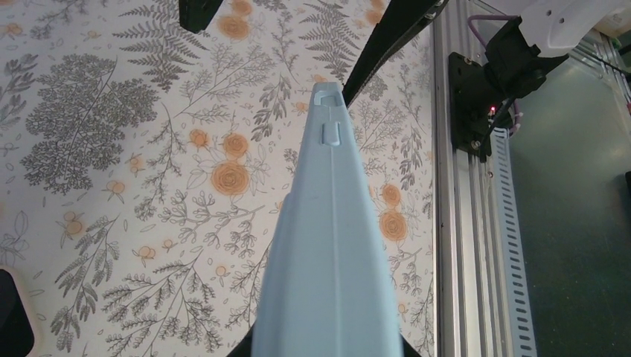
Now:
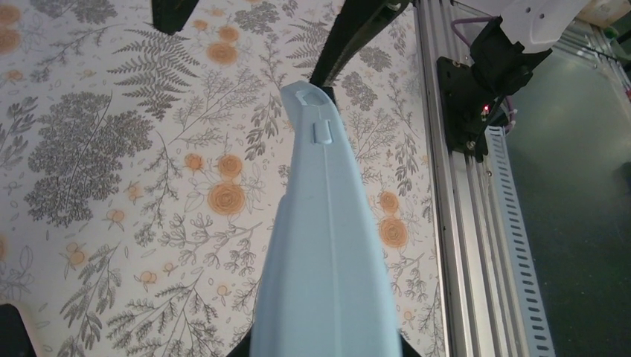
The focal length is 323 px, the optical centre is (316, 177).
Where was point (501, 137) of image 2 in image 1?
[505, 139]
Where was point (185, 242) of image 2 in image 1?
[186, 220]
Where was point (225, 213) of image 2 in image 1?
[227, 193]
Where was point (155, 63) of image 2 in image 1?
[164, 31]
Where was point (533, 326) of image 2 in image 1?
[518, 327]
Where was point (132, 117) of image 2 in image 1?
[137, 86]
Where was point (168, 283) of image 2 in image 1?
[167, 260]
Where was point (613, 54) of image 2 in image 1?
[619, 66]
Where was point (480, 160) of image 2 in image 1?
[483, 160]
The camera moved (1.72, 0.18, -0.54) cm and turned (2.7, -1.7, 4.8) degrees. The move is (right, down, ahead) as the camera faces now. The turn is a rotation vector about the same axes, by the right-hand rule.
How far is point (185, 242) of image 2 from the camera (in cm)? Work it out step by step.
Same point in image 1: (186, 220)
Lens distortion: small
Corrected for the turn = (186, 220) rotated by (-2.7, 1.7, -4.8) degrees = (201, 245)
Shift in x = 201 − 185 = 16 px
Pixels from centre = 201 − 316 = -115 px
Depth = (focal length × move right − pixels from centre × move ahead) ÷ shift = (323 × 1.72 − (-115) × (-0.54)) ÷ 16 = (555.56 − 62.1) ÷ 16 = 493.46 ÷ 16 = 30.8 cm
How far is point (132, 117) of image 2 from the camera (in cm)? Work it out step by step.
Same point in image 1: (137, 86)
Lens distortion: small
Corrected for the turn = (137, 86) rotated by (-2.7, 1.7, -4.8) degrees = (145, 118)
Shift in x = 145 − 132 = 13 px
Pixels from centre = 145 − 316 = -171 px
Depth = (focal length × move right − pixels from centre × move ahead) ÷ shift = (323 × 1.72 − (-171) × (-0.54)) ÷ 13 = (555.56 − 92.34) ÷ 13 = 463.22 ÷ 13 = 35.6 cm
